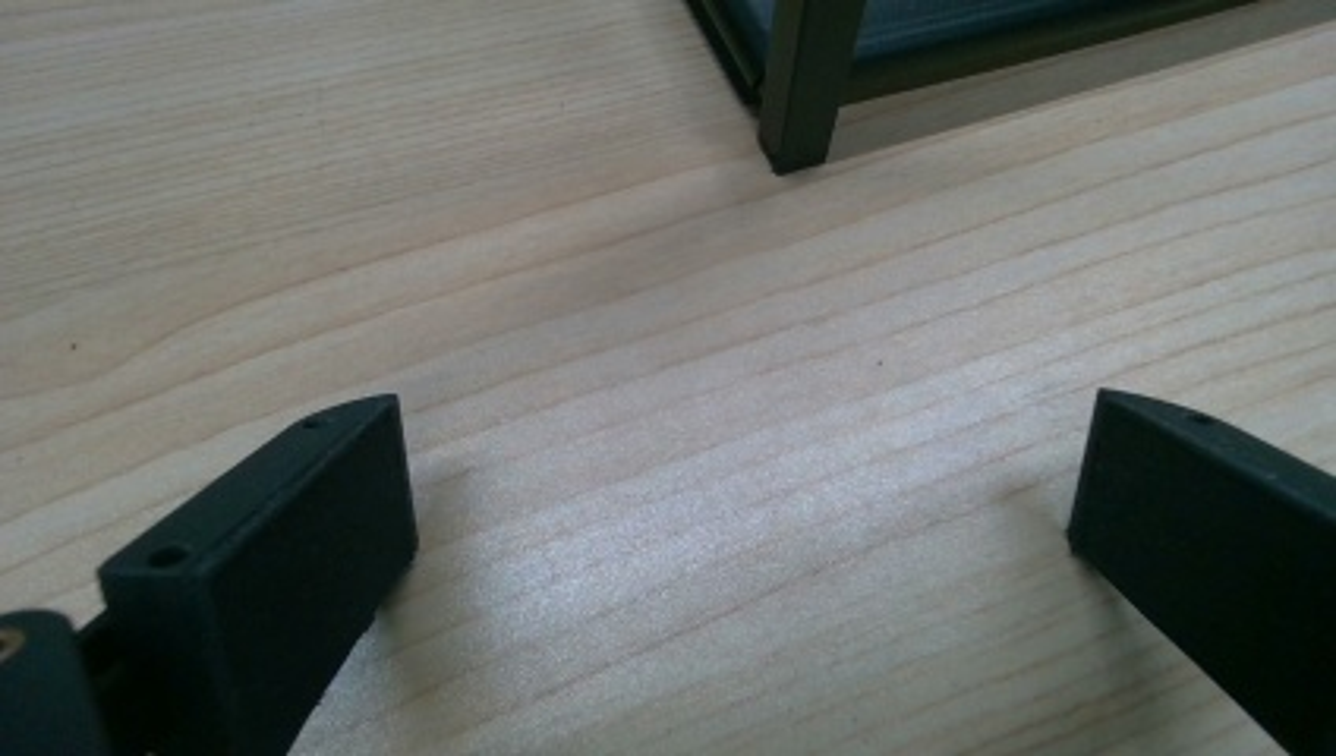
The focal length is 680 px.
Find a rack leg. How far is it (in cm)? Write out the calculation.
Pixel: (808, 86)
Endpoints: (765, 79), (843, 91)
Size in pixels = sqrt((843 - 765)^2 + (91 - 79)^2) = 79 px
Real size: about 1.1 cm
Distance = focal length * real size / size in pixels = 680 * 1.1 / 79 = 9.5 cm
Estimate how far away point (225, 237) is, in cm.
10.0
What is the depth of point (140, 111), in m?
0.111
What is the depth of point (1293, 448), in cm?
8.8
